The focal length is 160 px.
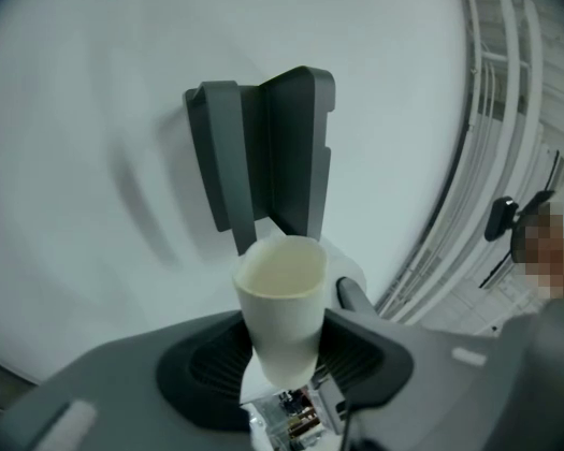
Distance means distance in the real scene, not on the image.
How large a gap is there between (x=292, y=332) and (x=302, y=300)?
0.02 metres

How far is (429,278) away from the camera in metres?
1.18

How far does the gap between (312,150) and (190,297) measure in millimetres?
276

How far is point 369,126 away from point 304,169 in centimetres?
22.1

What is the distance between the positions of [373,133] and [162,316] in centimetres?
50.1

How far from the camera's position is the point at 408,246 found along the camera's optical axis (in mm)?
955

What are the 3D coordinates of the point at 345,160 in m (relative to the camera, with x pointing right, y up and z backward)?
(0.109, 0.112, -0.259)

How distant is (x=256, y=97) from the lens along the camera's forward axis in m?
0.15

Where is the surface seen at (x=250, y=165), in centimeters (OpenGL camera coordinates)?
(-3.7, 7.1, -18.4)

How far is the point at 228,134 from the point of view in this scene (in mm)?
88

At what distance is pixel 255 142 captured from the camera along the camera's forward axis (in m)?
0.17

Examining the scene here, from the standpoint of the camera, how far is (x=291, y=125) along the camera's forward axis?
127mm

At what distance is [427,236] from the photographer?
1107 millimetres

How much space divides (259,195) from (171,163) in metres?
0.11

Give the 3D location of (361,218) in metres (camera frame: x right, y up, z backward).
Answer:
(0.199, 0.018, -0.383)

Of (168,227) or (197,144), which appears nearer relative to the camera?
(197,144)

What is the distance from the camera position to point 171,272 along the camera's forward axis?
0.20 meters

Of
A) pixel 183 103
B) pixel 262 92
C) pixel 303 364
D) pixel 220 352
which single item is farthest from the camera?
pixel 262 92

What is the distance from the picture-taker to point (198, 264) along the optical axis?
0.21 meters

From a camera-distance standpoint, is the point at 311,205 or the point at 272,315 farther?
the point at 311,205

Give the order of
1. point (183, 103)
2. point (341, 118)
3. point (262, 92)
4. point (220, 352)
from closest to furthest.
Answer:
point (220, 352), point (183, 103), point (262, 92), point (341, 118)

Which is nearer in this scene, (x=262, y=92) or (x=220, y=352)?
(x=220, y=352)

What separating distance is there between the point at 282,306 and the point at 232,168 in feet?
0.28
